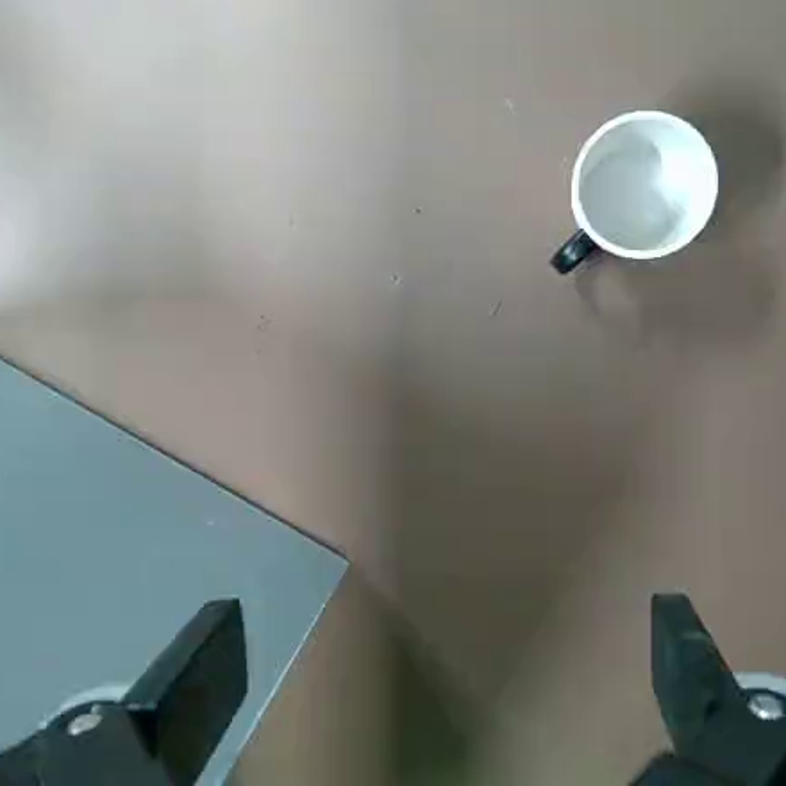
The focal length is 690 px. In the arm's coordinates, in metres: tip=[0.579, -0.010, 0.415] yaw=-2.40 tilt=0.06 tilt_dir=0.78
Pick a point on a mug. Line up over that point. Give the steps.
Mug: pixel (645, 179)
Spot straight below the gripper: (514, 368)
Gap right in the image: about 0.102 m
Gap up in the image: about 0.148 m
Image right, in the arm's axes = (cos(yaw), sin(yaw)) = (cos(-2.40), sin(-2.40)) = (-0.737, -0.675)
Image up, in the arm's axes = (-sin(yaw), cos(yaw)) = (0.675, -0.737)
Move = gap right * image right + gap up * image up = 0.102 * (-0.737, -0.675) + 0.148 * (0.675, -0.737) = (0.025, -0.178) m
Target = tip + move = (0.579, -0.010) + (0.025, -0.178) = (0.604, -0.188) m
Distance to move = sqrt(0.025^2 + (-0.178)^2) = 0.180 m
Already lined up (within 0.02 m)? 0.180 >= 0.02, so no
